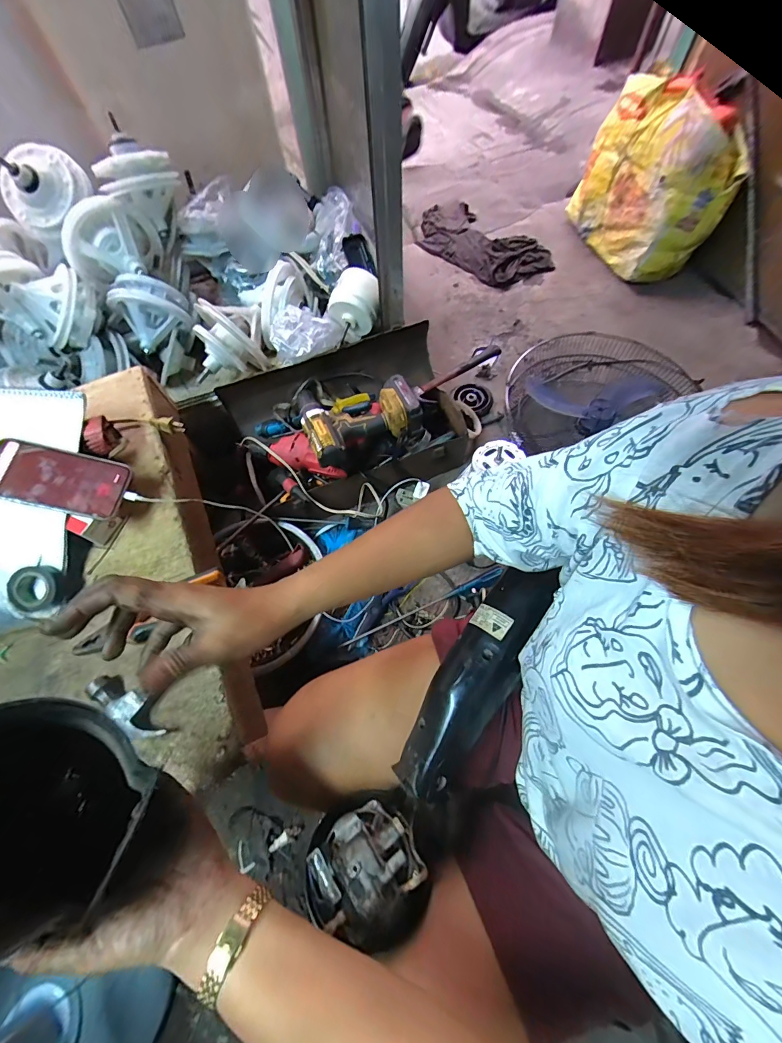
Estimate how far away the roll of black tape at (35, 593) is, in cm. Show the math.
Opposite edges: (6, 590), (64, 590)
Actual span ≈ 7.2 cm
Span in the image = 64 − 6 = 58 px
Focal length ≈ 390 px
Distance from the camera = focal length × actual span / span in the image = 390 × 7.2 / 58 = 48.4 cm
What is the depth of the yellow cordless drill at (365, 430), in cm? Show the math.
Opposite edges: (302, 431), (421, 409)
Actual span ≈ 24.1 cm
Span in the image = √((421 − 302)² + (431 − 409)²) = 121 px
Distance from the camera = focal length × actual span / span in the image = 390 × 24.1 / 121 = 77.7 cm
